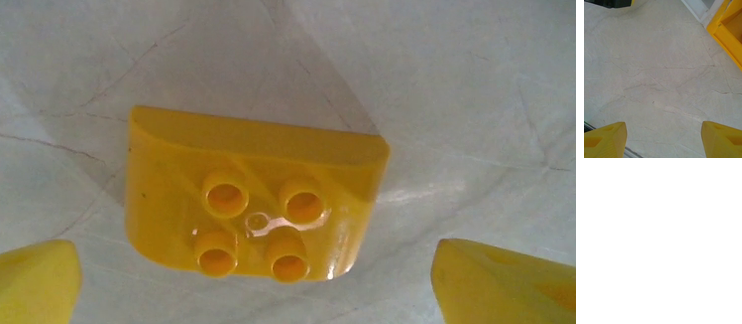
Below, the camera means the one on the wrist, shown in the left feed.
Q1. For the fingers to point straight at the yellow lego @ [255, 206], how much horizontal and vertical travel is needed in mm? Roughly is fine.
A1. left by 0 mm and up by 19 mm

